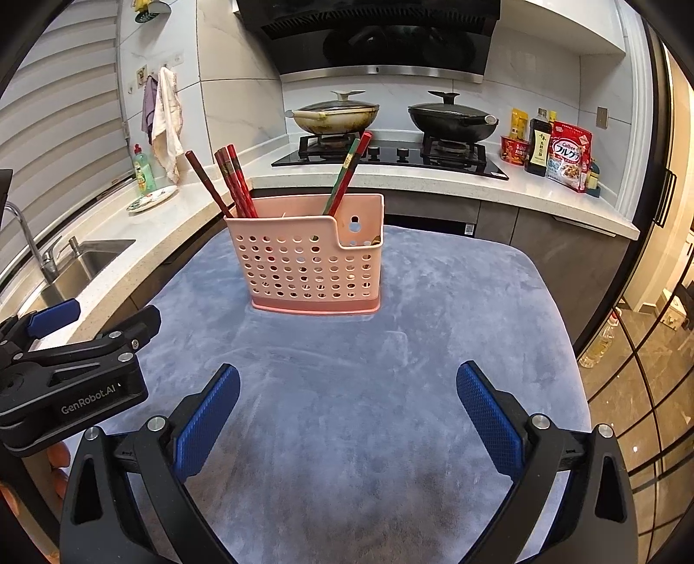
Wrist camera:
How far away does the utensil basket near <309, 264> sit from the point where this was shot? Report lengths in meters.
about 0.313 m
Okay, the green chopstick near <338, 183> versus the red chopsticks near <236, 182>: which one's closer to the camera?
the green chopstick
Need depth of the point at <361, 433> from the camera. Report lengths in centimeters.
about 23.9 cm
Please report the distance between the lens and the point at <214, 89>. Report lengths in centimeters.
about 61.1 cm
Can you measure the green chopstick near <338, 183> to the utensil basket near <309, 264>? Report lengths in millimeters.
about 103 mm
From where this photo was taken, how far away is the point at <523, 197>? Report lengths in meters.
about 0.582 m
